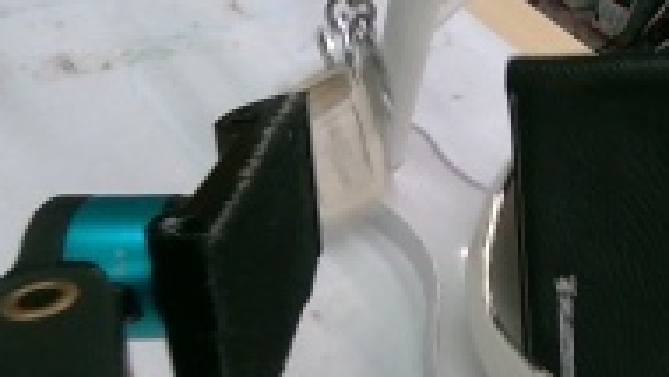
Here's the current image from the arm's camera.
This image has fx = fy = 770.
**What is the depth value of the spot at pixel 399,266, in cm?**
32.4 centimetres

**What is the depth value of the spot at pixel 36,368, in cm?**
6.5 centimetres

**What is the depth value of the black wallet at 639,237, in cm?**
21.4 centimetres

